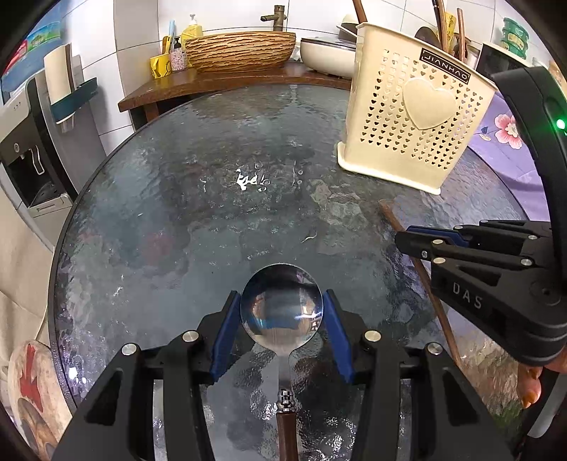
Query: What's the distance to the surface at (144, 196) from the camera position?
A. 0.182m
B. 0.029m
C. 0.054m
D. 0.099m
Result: A
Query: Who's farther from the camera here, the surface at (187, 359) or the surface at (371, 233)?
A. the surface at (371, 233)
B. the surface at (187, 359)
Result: A
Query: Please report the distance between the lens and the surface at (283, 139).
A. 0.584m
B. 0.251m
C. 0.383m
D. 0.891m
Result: B
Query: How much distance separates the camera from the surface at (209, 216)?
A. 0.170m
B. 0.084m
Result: A
